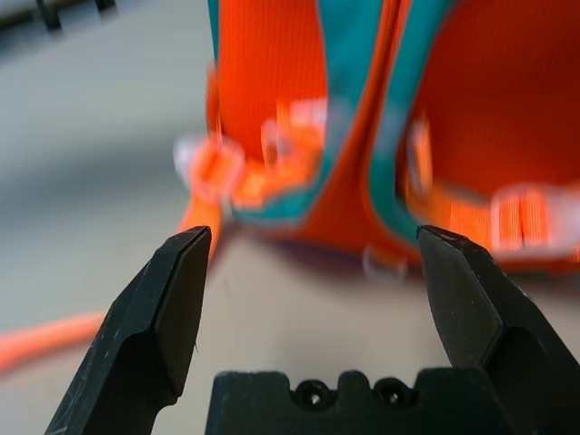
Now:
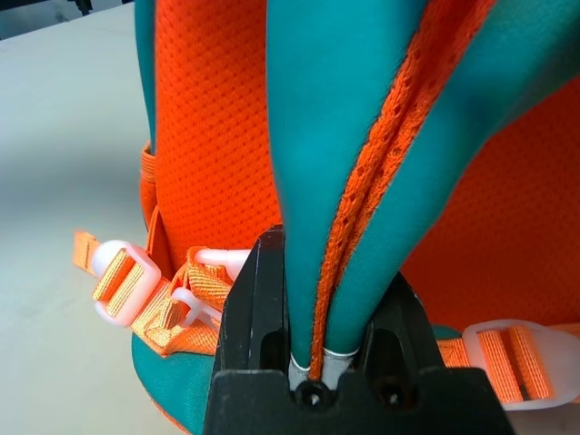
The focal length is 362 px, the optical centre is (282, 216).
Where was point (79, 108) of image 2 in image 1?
[23, 134]
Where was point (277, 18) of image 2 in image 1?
out of view
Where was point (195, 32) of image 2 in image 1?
out of view
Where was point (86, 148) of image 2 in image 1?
[22, 172]
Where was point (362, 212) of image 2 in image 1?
moved
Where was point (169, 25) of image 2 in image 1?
out of view
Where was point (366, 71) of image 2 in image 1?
out of view
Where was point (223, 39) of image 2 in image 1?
out of view
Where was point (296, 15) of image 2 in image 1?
out of view
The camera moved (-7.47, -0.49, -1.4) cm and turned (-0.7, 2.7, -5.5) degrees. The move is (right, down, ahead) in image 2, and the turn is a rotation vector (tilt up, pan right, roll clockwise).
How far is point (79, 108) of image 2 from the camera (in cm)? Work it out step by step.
Match in image 1: (23, 134)
Lens distortion: small
With the camera's turn undone = (23, 134) rotated by (0.7, -2.7, 5.5) degrees = (5, 100)
Parallax in x = 5 - 79 = -74 px
Pixels from centre = 5 - 282 = -277 px
Depth = (focal length * move right - pixels from centre * move ahead) / parallax = (362 * (-7.47) - (-277) * (-1.4)) / (-74) = (-2704.14 - 387.8) / (-74) = -3091.94 / (-74) = 41.8 cm
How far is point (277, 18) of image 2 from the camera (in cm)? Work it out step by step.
Match in image 1: out of view, so can't triangulate
Depth: about 7.1 cm
